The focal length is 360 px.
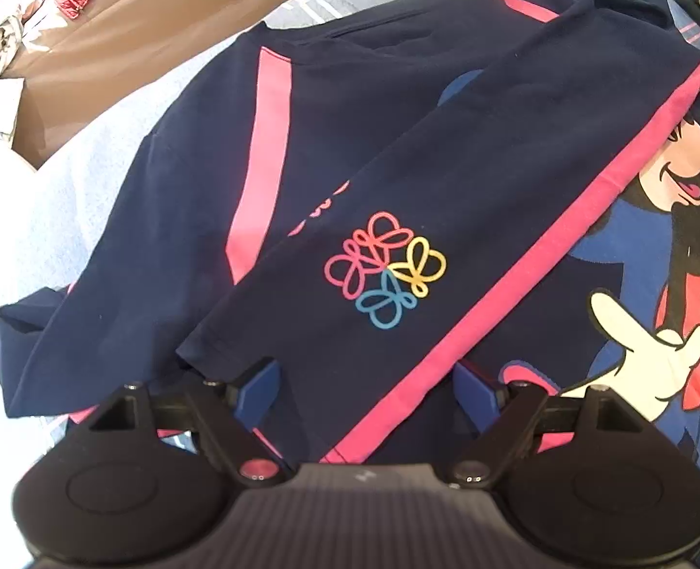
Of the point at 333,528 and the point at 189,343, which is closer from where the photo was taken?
the point at 333,528

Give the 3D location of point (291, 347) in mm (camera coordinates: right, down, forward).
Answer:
(-26, 27, 156)

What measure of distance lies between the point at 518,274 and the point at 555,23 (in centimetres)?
18.0

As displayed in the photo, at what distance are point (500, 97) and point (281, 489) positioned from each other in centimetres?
20.1

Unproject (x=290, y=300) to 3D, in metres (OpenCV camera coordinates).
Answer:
(-0.026, 0.007, 0.157)

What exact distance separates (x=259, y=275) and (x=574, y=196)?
165 mm

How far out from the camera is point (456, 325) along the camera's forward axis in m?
0.16

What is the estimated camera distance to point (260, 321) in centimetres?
15.6

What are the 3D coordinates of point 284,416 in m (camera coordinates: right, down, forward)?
(-0.030, 0.059, 0.154)

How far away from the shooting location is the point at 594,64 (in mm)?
165

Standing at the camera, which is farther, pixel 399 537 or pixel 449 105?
pixel 449 105

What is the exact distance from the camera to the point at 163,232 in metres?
0.17

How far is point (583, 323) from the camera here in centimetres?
15.2

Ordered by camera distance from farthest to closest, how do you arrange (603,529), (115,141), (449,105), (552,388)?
(115,141) > (449,105) > (552,388) > (603,529)

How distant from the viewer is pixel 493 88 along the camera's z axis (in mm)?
169

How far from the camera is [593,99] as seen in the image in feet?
0.54

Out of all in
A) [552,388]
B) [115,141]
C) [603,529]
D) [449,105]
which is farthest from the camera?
[115,141]

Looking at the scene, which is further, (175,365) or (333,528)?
(175,365)

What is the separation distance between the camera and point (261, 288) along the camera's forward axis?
15.6 cm

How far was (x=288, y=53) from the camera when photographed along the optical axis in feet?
0.66

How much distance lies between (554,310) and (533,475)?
12.3 cm

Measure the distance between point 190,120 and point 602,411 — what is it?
0.24 metres

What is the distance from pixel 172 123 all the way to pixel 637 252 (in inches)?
11.33
